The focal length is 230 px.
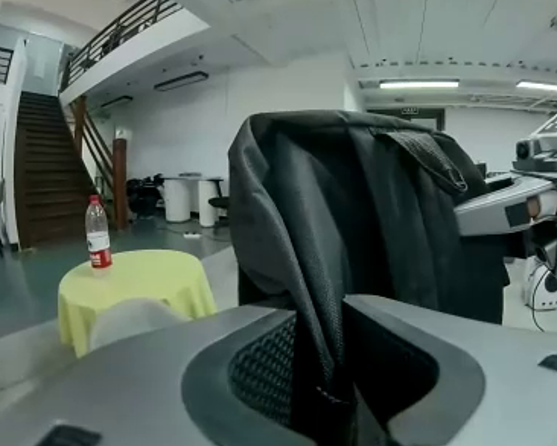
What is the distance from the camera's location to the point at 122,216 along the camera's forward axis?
3.279 m

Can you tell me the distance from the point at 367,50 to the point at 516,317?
140.17 inches

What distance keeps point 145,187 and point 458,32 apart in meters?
5.282

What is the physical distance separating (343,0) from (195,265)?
2557 millimetres

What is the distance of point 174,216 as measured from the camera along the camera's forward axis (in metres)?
3.824

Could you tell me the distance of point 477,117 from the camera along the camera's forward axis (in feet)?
10.941

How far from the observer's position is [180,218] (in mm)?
3858

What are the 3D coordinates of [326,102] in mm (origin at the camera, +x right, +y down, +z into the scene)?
(593, -1598, 2729)

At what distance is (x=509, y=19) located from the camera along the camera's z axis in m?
1.002

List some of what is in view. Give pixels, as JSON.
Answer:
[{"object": "bag", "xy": [350, 218]}]

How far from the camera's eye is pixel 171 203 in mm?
3769

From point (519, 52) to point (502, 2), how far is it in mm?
1297

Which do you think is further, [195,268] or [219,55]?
[219,55]

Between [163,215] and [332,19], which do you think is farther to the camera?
[163,215]

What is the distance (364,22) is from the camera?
1818mm

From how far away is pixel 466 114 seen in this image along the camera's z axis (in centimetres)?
343.0

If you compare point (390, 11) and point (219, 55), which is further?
point (219, 55)

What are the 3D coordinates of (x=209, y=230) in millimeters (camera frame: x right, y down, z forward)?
(-982, 119, 3338)
